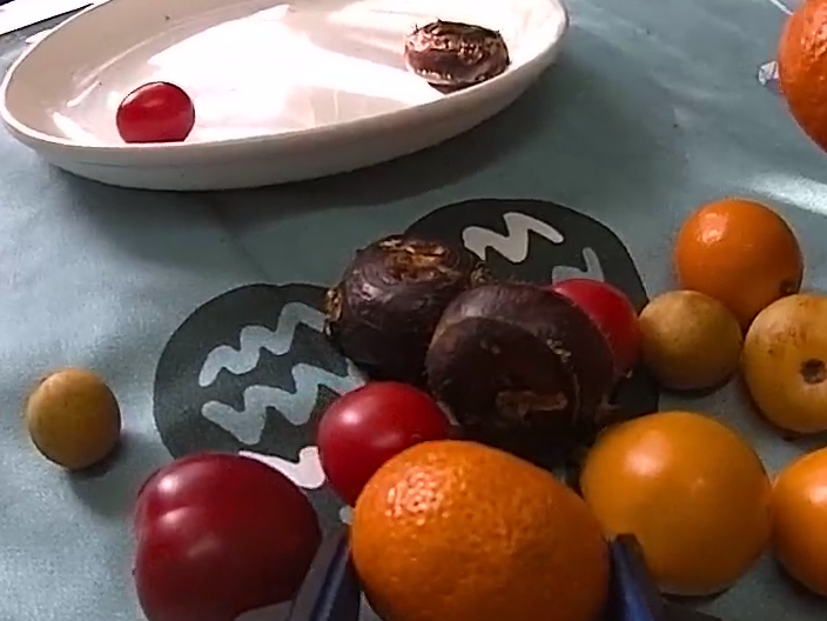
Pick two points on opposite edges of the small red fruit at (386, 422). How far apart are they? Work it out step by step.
True span ≈ 2.7 cm
Endpoints: (322, 466), (427, 394)
Apparent span = √((427 - 322)² + (466 - 394)²) = 127 px
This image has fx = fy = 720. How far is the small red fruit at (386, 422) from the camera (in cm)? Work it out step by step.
Depth = focal length × true span / apparent span = 720 × 2.7 / 127 = 15.3 cm
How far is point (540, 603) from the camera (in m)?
0.10
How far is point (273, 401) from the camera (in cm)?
18.1
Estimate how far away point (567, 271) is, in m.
0.22
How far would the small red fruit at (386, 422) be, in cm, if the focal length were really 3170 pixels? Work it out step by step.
Depth = focal length × true span / apparent span = 3170 × 2.7 / 127 = 67.4 cm
